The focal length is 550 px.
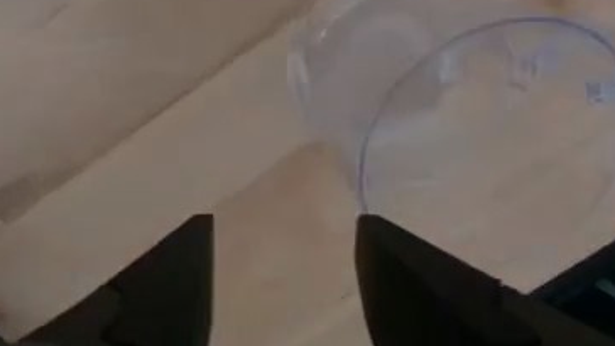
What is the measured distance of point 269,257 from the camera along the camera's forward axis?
10.34 inches

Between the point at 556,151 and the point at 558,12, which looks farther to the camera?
the point at 556,151

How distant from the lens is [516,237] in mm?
297

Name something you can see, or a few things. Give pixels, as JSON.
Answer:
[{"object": "small clear glass", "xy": [487, 129]}]

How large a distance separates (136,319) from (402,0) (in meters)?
0.184

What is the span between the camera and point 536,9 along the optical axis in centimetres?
23.4

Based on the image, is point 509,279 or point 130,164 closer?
point 130,164

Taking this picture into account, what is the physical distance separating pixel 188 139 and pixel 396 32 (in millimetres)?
94

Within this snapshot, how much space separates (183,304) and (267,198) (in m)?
0.173

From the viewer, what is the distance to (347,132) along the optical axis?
0.240 metres

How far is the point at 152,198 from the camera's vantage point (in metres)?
0.230

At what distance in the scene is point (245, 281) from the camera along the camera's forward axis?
0.875ft

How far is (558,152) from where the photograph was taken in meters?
0.276

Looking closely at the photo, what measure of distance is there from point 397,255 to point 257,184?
158 millimetres

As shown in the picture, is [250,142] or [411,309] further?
[250,142]

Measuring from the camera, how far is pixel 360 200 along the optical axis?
0.852 ft

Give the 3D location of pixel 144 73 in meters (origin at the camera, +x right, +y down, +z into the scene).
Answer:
(-0.063, -0.038, 0.202)

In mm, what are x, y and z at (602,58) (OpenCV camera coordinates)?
(128, -51, 255)
